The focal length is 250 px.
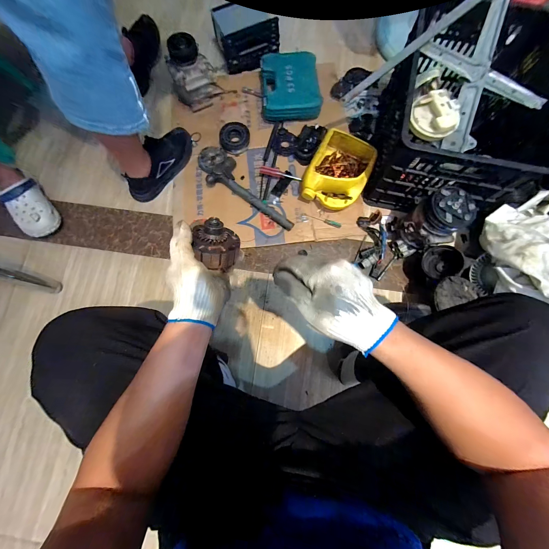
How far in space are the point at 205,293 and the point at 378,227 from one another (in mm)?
686

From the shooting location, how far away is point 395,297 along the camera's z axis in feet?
2.565

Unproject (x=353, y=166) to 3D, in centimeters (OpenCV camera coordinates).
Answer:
(25.7, -35.2, 81.3)

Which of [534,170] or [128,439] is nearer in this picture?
[128,439]

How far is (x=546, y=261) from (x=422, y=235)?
10.38 inches

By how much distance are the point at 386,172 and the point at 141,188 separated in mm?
769

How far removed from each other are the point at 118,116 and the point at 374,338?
67.7 cm

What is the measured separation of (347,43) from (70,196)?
1221 mm

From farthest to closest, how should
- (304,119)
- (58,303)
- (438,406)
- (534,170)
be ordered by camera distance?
(304,119) → (58,303) → (534,170) → (438,406)

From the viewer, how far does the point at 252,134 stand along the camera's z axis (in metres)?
0.929

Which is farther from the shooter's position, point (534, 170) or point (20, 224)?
point (20, 224)

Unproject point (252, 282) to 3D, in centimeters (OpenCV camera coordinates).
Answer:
(-7.1, 2.7, 79.1)

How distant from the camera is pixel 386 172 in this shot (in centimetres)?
70.0

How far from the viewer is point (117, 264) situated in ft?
2.665

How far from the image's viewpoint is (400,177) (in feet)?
2.297

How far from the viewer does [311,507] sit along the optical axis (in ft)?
1.033

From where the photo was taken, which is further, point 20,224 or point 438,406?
point 20,224

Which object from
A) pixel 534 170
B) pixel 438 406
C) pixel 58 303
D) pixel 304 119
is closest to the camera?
pixel 438 406

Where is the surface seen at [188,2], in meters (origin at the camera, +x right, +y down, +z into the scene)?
(-0.349, -1.100, 1.007)

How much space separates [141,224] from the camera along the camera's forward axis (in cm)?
85.5

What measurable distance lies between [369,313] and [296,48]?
1247 millimetres

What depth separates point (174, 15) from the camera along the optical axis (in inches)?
39.68

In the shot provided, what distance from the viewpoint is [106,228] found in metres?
0.849
